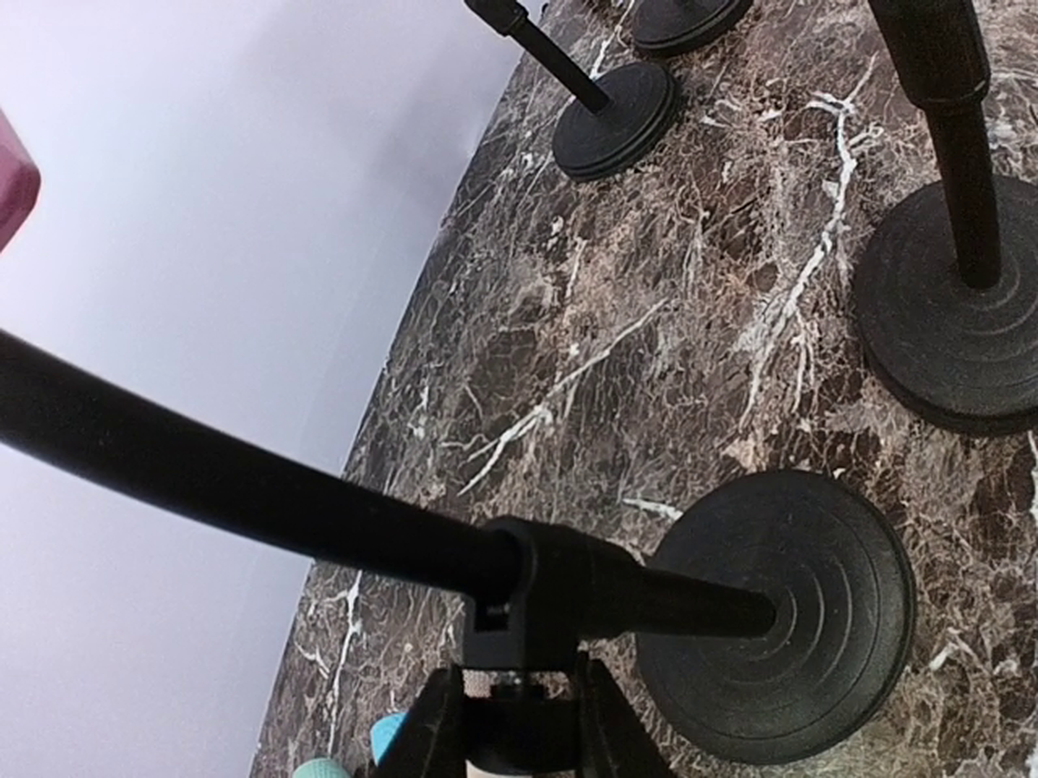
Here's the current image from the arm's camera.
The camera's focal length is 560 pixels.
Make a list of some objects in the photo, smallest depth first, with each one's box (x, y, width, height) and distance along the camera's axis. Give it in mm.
black microphone stand: [0, 331, 915, 447], 165 mm
blue object: [371, 713, 34, 52], 247 mm
black microphone stand: [465, 0, 215, 182], 345 mm

